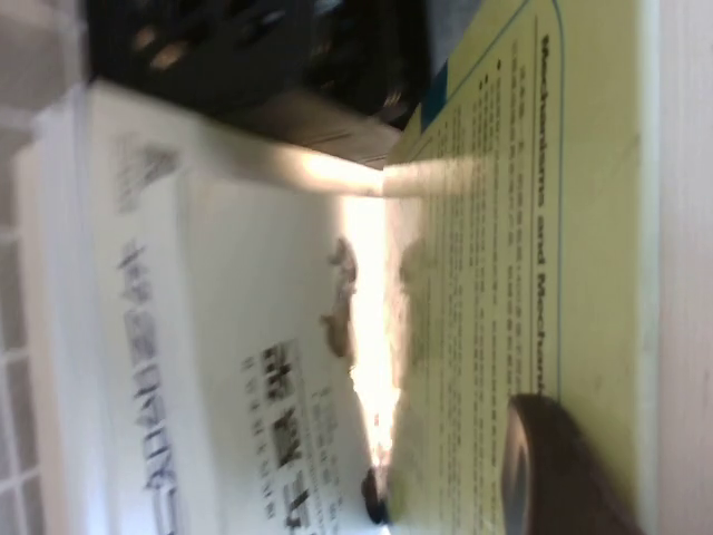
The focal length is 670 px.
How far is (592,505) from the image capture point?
0.077 metres

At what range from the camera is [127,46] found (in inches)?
10.86

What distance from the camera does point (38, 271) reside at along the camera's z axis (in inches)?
8.91

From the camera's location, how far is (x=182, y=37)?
0.269 metres

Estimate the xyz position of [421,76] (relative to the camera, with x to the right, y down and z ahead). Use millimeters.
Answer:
(42, -120, 406)

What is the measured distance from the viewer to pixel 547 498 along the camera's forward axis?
0.079m

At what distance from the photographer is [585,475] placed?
0.084 metres

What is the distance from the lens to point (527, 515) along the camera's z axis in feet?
0.247

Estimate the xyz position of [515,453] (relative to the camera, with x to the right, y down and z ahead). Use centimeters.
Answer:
(2.5, 2.7, 10.2)

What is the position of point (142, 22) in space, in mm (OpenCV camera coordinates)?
(-84, -102, 272)

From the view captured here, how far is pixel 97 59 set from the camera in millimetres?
282

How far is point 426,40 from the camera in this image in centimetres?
40.7
